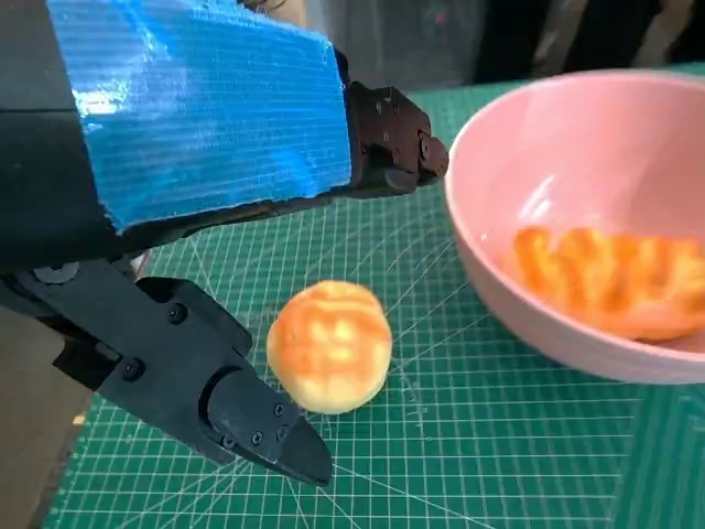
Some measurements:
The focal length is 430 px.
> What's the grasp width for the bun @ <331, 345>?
Around 7 centimeters across.
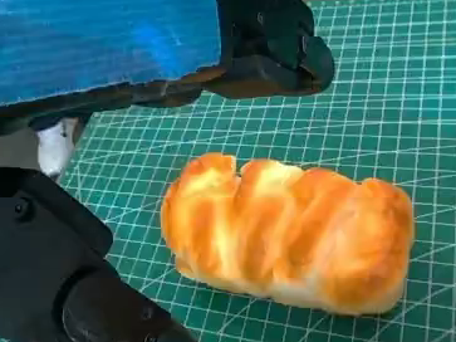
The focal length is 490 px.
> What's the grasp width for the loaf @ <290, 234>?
Around 6 centimeters across.
